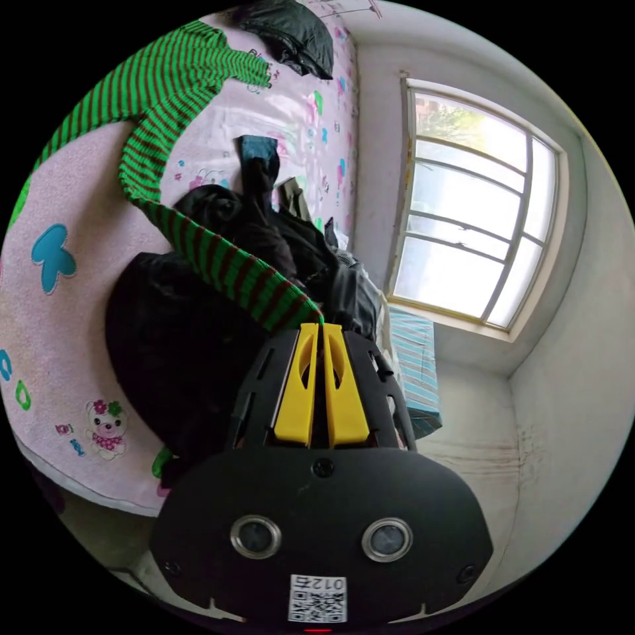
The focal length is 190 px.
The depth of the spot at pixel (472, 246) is 1.5 metres.
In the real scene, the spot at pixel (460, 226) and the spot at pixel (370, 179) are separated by 1.0 metres, point to point.
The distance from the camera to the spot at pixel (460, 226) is 1.4 metres.
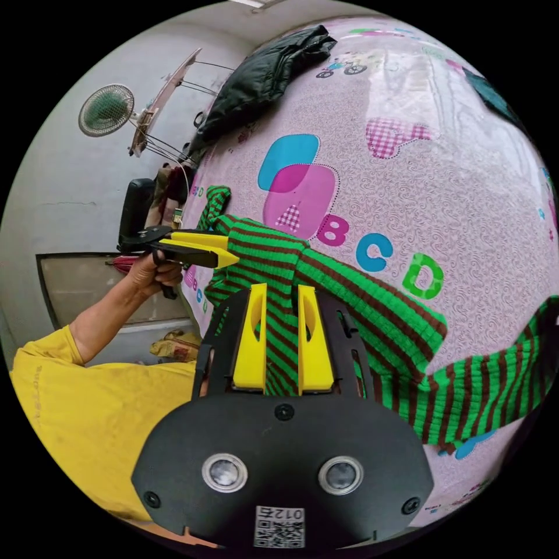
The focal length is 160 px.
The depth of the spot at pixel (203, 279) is 0.5 metres.
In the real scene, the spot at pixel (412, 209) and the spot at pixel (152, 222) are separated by 1.1 metres, point to point.
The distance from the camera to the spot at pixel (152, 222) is 0.7 metres.
